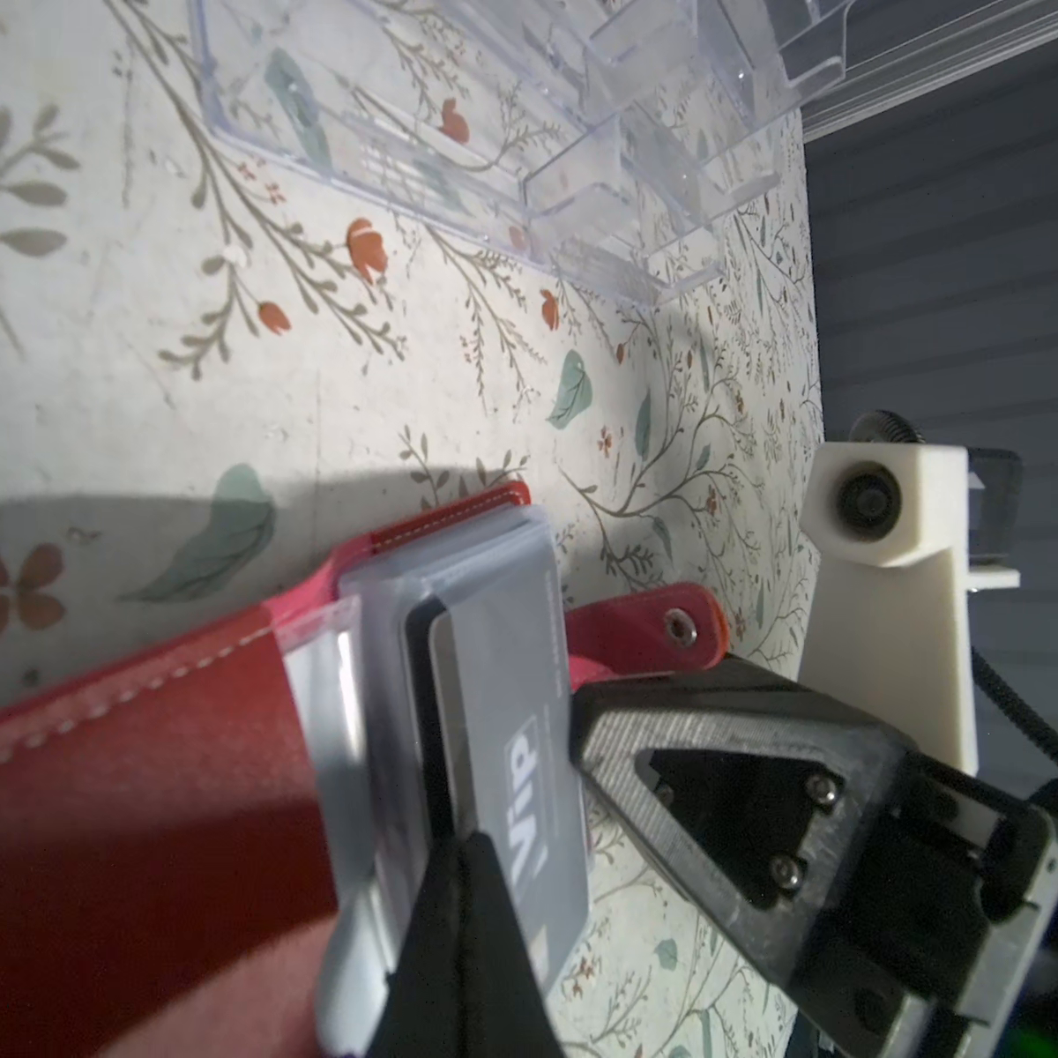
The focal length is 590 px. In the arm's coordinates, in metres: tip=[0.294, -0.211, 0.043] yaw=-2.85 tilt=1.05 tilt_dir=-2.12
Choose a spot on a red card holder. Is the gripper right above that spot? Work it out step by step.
Red card holder: pixel (62, 883)
Going straight down, the gripper lands at: (342, 829)
Offset right in the picture: about -0.054 m
Offset up in the picture: about 0.011 m (as if seen from straight overhead; perspective puts the point's pixel below the landing spot)
Picture right, in the arm's axes = (cos(yaw), sin(yaw)) = (cos(-2.85), sin(-2.85)) = (-0.958, -0.287)
Picture up, in the arm's axes = (-sin(yaw), cos(yaw)) = (0.287, -0.958)
Move = offset right * picture right + offset up * picture up = -0.054 * (-0.958, -0.287) + 0.011 * (0.287, -0.958) = (0.055, 0.005) m
Goal = tip + move = (0.294, -0.211) + (0.055, 0.005) = (0.349, -0.206) m
Distance to move = sqrt(0.055^2 + 0.005^2) = 0.055 m
Lined up (within 0.02 m)? 0.055 >= 0.02, so no
